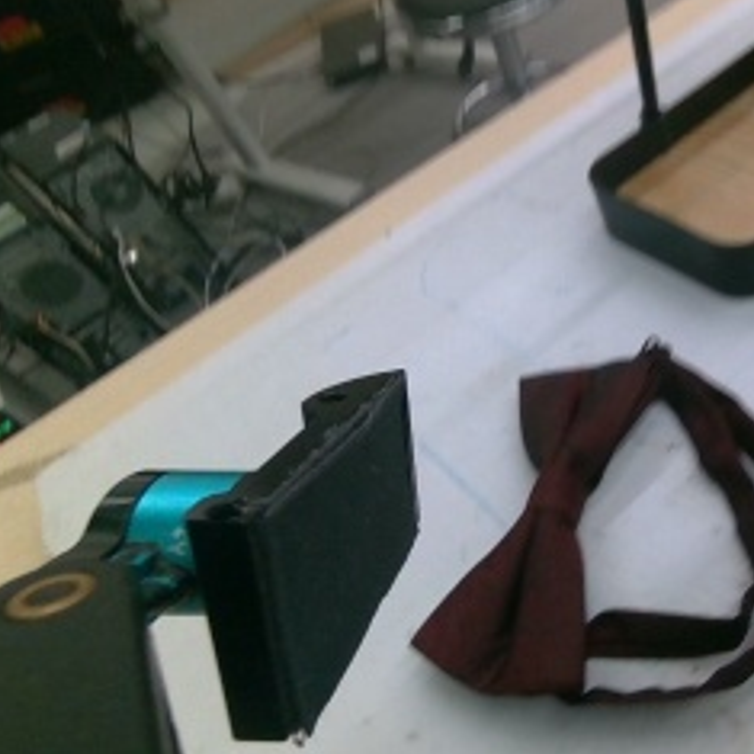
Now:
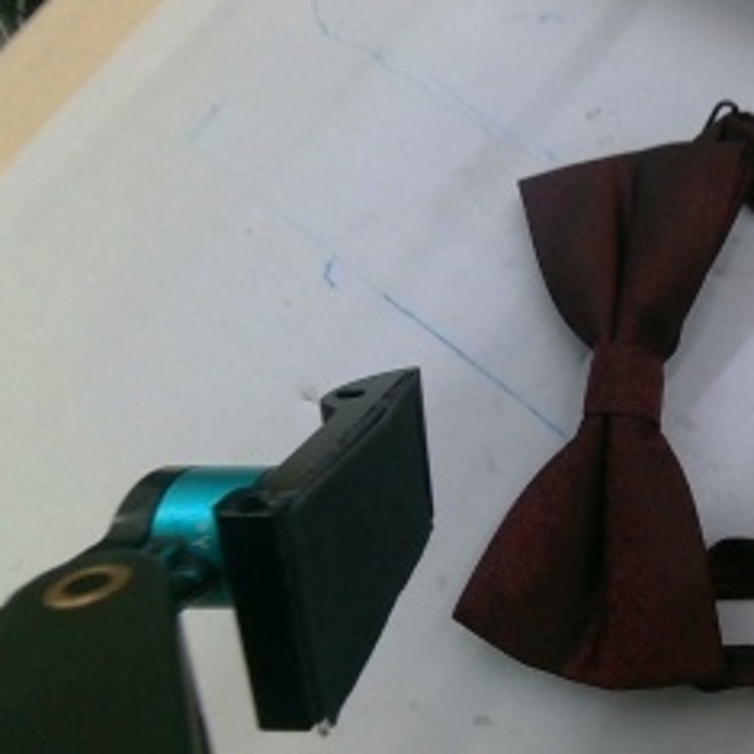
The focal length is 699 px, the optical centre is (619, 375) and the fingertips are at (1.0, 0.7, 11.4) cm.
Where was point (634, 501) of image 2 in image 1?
[545, 565]
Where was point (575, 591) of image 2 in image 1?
[496, 626]
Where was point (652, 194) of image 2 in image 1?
[599, 386]
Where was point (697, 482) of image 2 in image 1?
[597, 573]
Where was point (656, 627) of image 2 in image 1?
[542, 647]
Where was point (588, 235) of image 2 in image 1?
[553, 409]
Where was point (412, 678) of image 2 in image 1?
[372, 700]
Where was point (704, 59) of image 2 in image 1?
[652, 319]
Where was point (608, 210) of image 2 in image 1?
[569, 395]
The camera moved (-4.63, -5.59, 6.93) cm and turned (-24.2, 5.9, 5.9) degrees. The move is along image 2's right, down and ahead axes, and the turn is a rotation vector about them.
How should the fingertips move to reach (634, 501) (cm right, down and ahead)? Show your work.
In image 1: (545, 565)
Lens distortion: small
Corrected for the turn = (545, 565) rotated by (24.2, -5.9, -5.9) degrees = (478, 276)
Disparity in y = 276 - 501 = -225 px
Pixels from centre = 276 - 375 = -99 px
Depth = (focal length × move down - pixels from centre × move ahead) / disparity = (699 × (-5.59) - (-99) × 6.93) / (-225) = (-3907.41 - (-686.07)) / (-225) = -3221.34 / (-225) = 14.3 cm
Right of the camera = (x - centre x) × depth / focal length = (634 - 619) × 14.3 / 699 = 0.3 cm
Down from the camera = (y - centre y) × depth / focal length = (501 - 375) × 14.3 / 699 = 2.6 cm
Offset = (right, down, depth) - fingertips = (0.3, 2.6, 14.3) - (1.0, 0.7, 11.4) = (-0.7, 1.9, 2.9) cm
Is that point where the fingertips would close? no
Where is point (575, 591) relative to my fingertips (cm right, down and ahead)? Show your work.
In image 1: (496, 626)
Lens distortion: small
Corrected for the turn = (496, 626) rotated by (24.2, -5.9, -5.9) degrees = (440, 337)
Disparity in y = 337 - 591 = -254 px
Pixels from centre = 337 - 375 = -38 px
Depth = (focal length × move down - pixels from centre × move ahead) / disparity = (699 × (-5.59) - (-38) × 6.93) / (-254) = (-3907.41 - (-263.34)) / (-254) = -3644.07 / (-254) = 14.3 cm
Right of the camera = (x - centre x) × depth / focal length = (575 - 619) × 14.3 / 699 = -0.9 cm
Down from the camera = (y - centre y) × depth / focal length = (591 - 375) × 14.3 / 699 = 4.4 cm
Offset = (right, down, depth) - fingertips = (-0.9, 4.4, 14.3) - (1.0, 0.7, 11.4) = (-1.9, 3.7, 2.9) cm
Is that point where the fingertips would close? no
